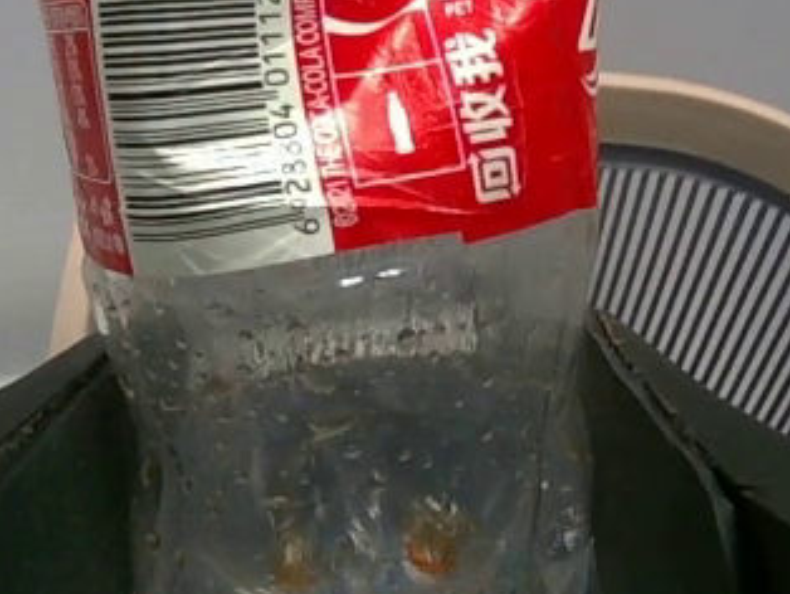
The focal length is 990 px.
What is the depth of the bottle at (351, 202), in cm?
12.1
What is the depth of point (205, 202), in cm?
10.9
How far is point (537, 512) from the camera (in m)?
0.136
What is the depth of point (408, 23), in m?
0.112
